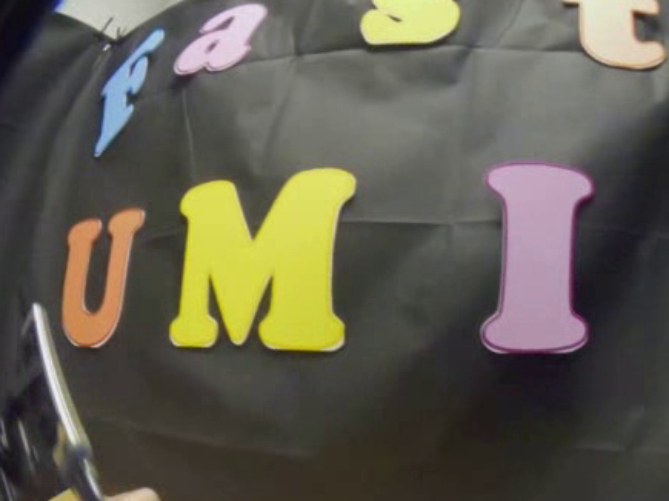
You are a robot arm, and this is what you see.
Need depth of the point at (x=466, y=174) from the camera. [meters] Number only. 0.816
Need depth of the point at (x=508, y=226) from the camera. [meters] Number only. 0.772
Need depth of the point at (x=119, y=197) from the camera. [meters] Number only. 1.001
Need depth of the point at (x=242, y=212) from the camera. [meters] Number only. 0.914
